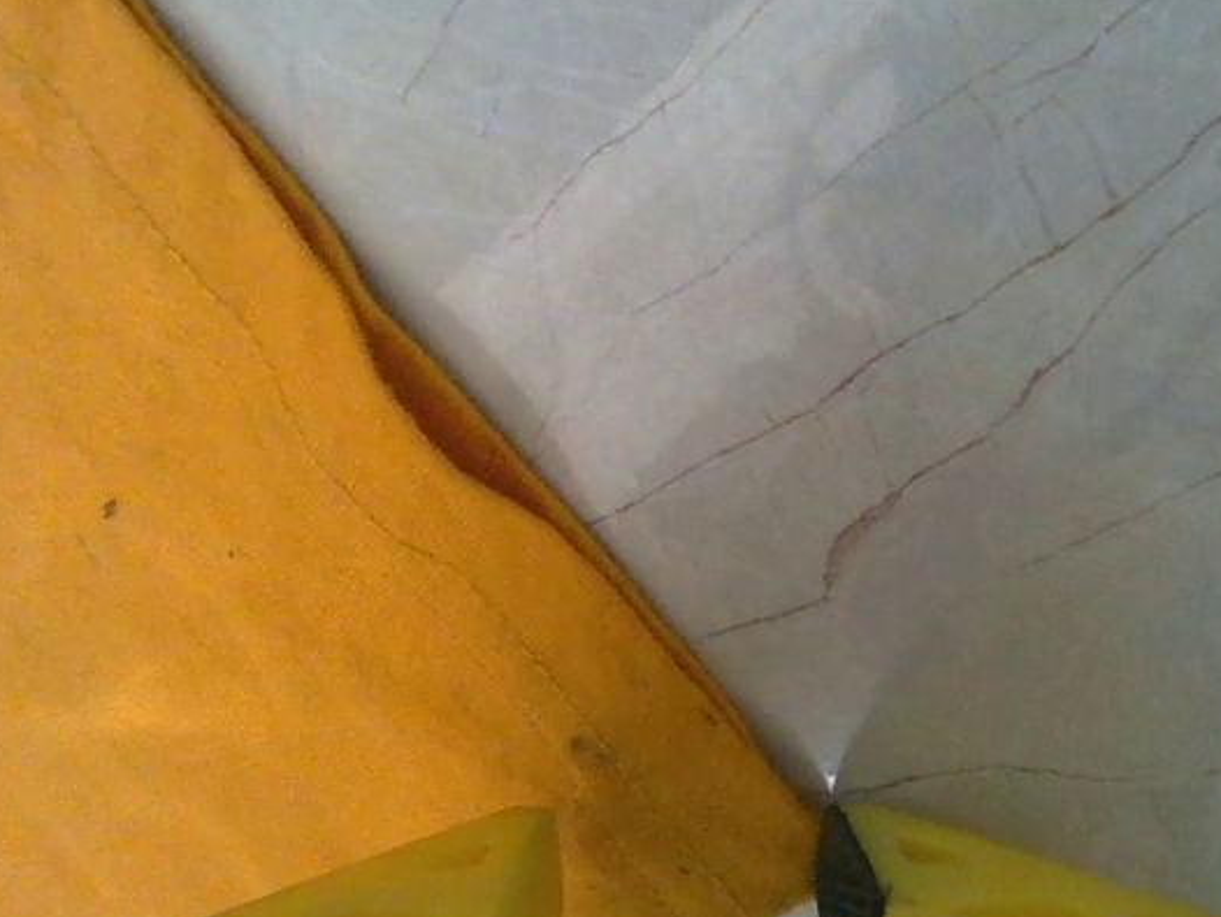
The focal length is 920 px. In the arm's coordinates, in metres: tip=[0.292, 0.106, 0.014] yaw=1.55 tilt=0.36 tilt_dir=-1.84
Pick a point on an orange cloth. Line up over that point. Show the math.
Orange cloth: pixel (279, 623)
Going straight down, the gripper lands at: (701, 836)
Gap right in the image ≈ -0.052 m
Gap up in the image ≈ 0.016 m
Image right, in the arm's axes = (cos(yaw), sin(yaw)) = (cos(1.55), sin(1.55)) = (0.021, 1.000)
Image up, in the arm's axes = (-sin(yaw), cos(yaw)) = (-1.000, 0.021)
Move = gap right × image right + gap up × image up = -0.052 × (0.021, 1.000) + 0.016 × (-1.000, 0.021) = (-0.017, -0.052) m
Goal = tip + move = (0.292, 0.106) + (-0.017, -0.052) = (0.275, 0.054) m
Length of the move = √((-0.017)² + (-0.052)²) = 0.055 m
Lined up before moving (within 0.02 m)? 0.055 ≥ 0.02, so no
